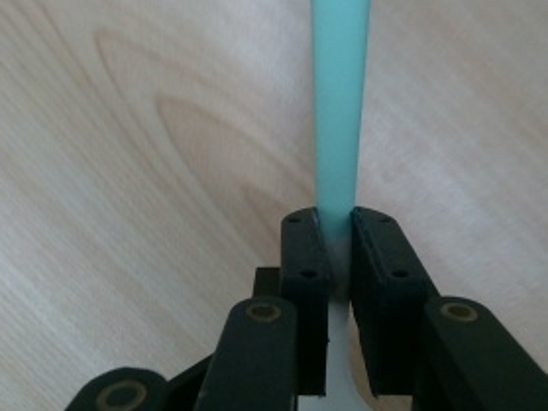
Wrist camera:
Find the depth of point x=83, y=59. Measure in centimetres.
Around 13.9 cm
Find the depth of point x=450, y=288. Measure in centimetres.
Around 13.3 cm
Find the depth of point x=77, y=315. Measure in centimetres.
Around 14.2 cm
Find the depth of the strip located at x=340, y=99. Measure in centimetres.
Around 8.2 cm
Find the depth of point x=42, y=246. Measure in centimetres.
Around 14.2 cm
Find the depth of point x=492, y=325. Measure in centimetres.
Around 6.5 cm
